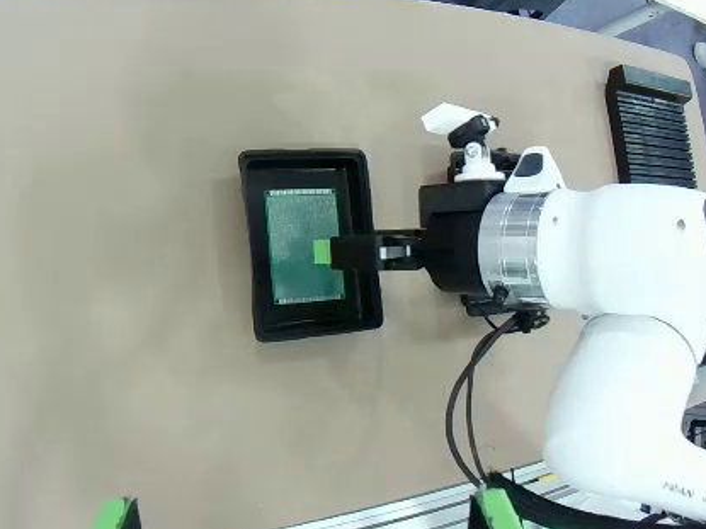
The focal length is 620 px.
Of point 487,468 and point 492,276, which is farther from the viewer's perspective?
point 487,468

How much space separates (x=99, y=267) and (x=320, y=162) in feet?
0.823

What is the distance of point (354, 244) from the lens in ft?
1.653

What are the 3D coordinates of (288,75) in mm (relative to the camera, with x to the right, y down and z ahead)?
(-68, -208, 649)

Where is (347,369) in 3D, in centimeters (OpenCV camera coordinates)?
(-0.5, 11.3, 65.0)

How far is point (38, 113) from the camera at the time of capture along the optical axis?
21.25 inches

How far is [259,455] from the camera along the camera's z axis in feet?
1.982

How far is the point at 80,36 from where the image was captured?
0.562 m

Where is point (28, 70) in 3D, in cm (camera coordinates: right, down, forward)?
(-32.2, -20.4, 53.8)

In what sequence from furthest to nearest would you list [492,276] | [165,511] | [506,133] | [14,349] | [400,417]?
[506,133]
[400,417]
[165,511]
[14,349]
[492,276]

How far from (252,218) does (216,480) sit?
0.878 ft

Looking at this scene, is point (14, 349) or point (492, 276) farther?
point (14, 349)

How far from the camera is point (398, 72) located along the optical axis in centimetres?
70.5

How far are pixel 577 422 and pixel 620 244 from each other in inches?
4.77

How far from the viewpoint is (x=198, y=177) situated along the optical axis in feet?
1.972

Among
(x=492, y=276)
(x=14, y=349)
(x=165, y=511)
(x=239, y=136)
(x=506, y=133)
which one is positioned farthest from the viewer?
(x=506, y=133)

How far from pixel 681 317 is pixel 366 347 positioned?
1.197ft

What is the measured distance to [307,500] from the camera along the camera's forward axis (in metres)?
0.620

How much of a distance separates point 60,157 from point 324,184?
0.276 meters

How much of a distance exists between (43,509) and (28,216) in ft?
0.946

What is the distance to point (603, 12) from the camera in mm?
2148

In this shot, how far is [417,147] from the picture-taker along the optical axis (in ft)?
2.316

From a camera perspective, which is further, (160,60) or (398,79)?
(398,79)
